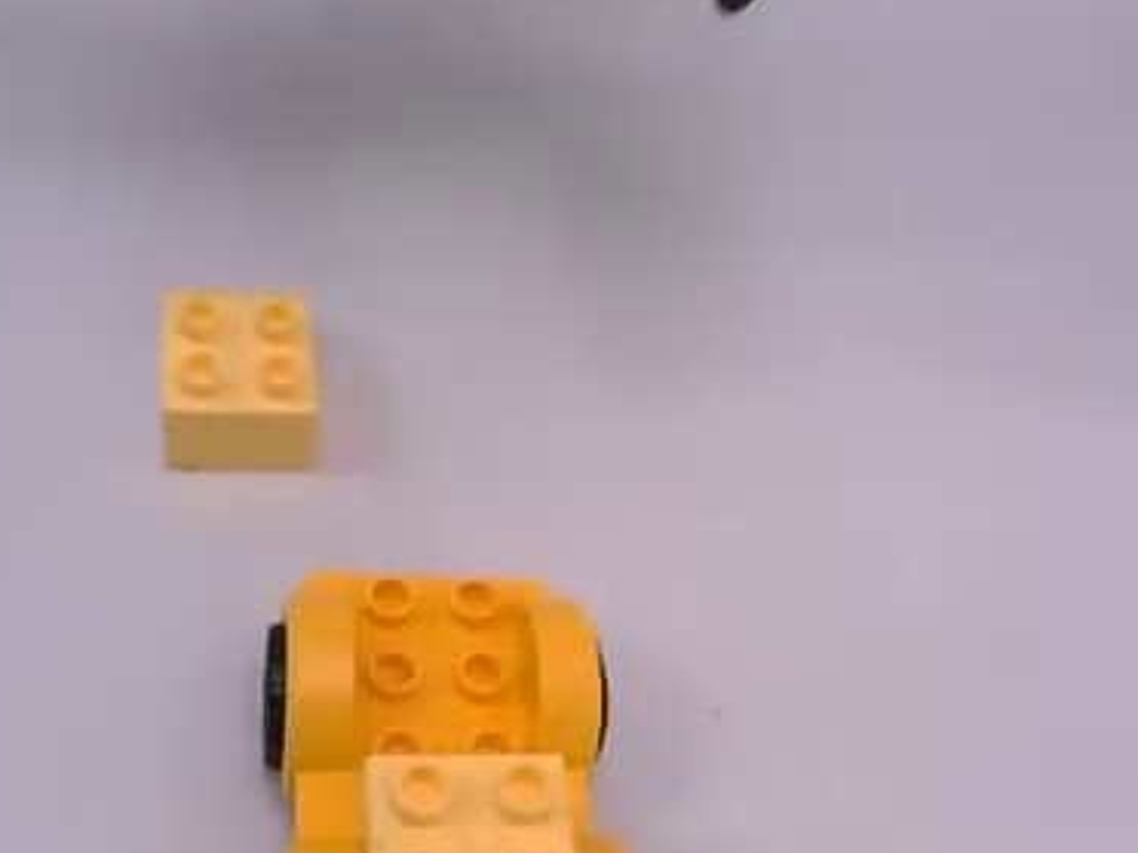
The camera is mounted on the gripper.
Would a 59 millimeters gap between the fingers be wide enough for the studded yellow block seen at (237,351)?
Yes

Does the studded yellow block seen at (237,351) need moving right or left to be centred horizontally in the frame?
right

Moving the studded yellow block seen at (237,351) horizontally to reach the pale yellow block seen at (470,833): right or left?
right

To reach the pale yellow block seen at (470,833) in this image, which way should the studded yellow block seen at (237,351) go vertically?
down

